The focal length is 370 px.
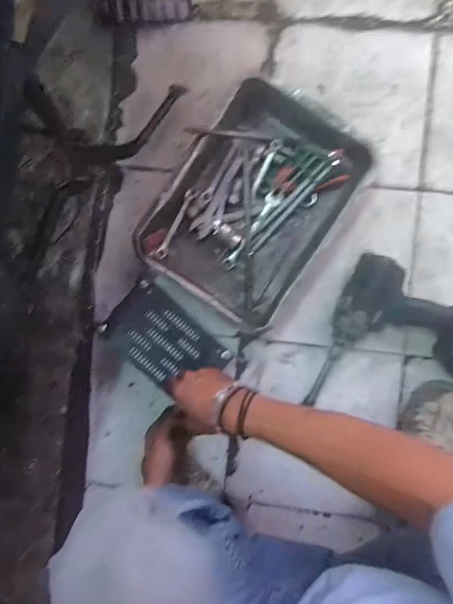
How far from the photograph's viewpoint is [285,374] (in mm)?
685

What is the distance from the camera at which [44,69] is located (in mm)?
654

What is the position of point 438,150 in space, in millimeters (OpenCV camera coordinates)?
(380, -272, 664)

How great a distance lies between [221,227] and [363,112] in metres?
0.336

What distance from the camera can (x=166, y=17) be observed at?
717mm

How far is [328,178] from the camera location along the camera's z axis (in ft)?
2.161

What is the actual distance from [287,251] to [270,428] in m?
0.346

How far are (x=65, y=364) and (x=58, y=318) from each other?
0.279 feet

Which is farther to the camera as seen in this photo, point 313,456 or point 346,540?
point 346,540

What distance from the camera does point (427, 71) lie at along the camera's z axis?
2.245ft

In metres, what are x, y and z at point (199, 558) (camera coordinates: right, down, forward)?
(-0.019, 0.181, 0.261)

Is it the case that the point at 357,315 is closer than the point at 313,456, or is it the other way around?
the point at 313,456

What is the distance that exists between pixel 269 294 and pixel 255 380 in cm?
16.2

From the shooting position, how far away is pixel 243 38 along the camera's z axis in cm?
70.5

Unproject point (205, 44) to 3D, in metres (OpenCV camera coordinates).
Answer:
(-0.040, -0.488, 0.702)

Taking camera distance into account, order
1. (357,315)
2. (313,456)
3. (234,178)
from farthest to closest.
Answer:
(234,178) > (357,315) > (313,456)

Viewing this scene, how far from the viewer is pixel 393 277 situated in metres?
0.618

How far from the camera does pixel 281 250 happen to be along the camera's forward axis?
684mm

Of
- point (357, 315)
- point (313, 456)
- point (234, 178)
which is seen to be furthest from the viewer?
point (234, 178)

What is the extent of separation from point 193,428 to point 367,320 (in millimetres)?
333

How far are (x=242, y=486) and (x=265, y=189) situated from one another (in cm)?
54.8

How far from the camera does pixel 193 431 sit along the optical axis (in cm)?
54.8
